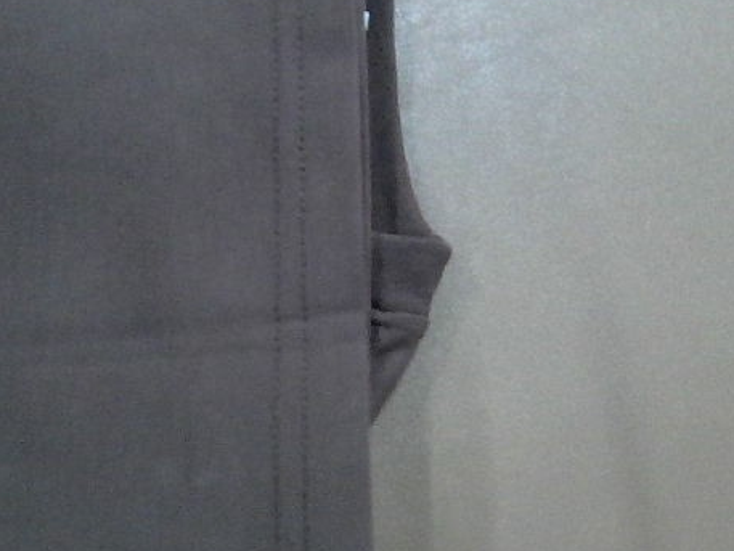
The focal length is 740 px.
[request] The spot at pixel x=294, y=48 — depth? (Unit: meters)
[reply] 0.186 meters.
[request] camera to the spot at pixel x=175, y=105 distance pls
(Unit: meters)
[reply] 0.178 meters.
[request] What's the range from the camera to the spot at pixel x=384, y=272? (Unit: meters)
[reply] 0.178 meters.
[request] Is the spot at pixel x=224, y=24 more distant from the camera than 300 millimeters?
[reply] No.
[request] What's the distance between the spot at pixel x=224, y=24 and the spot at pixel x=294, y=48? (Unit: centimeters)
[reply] 1.8 centimeters.
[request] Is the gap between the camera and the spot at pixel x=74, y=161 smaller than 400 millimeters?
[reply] Yes.
